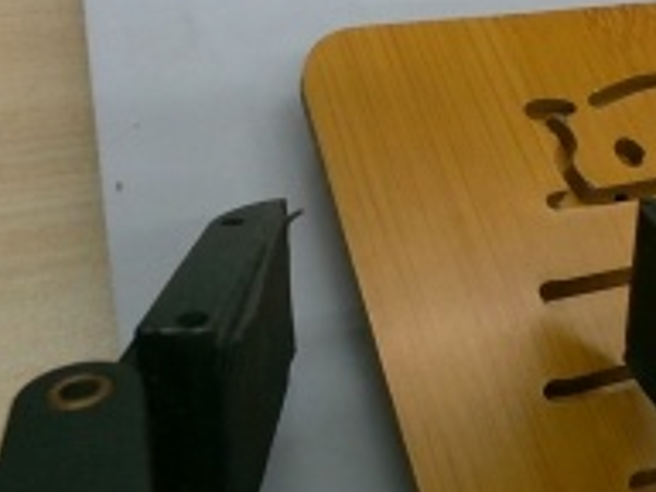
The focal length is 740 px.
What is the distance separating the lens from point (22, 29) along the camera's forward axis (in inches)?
6.63

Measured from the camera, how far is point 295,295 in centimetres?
10.9

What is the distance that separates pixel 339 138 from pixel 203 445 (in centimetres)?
6.9

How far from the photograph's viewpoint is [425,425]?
106mm

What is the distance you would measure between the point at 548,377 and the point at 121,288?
0.059m

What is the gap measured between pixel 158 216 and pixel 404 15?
0.070 m

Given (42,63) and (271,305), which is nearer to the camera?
(271,305)

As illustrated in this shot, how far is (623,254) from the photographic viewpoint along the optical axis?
10.8 centimetres

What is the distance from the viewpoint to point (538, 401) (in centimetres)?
10.5

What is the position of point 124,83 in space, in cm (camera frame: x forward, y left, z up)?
(14.2, 3.8, 3.1)

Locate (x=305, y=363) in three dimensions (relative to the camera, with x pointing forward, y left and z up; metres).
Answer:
(0.102, 0.003, -0.016)

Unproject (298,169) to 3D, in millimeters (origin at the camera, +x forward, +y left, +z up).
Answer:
(136, 5, 14)

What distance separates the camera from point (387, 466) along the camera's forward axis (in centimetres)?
10.6

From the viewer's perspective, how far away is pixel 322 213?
12.8cm

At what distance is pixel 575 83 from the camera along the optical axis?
0.132 m

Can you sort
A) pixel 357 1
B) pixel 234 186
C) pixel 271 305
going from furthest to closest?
pixel 357 1
pixel 234 186
pixel 271 305

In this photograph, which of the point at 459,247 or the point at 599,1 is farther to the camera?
the point at 599,1

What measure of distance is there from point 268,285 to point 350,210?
3.2 centimetres

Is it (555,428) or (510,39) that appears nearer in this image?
(555,428)

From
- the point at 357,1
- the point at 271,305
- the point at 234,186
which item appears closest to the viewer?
the point at 271,305

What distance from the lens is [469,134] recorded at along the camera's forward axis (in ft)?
0.394

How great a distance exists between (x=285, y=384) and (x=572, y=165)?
2.38 inches
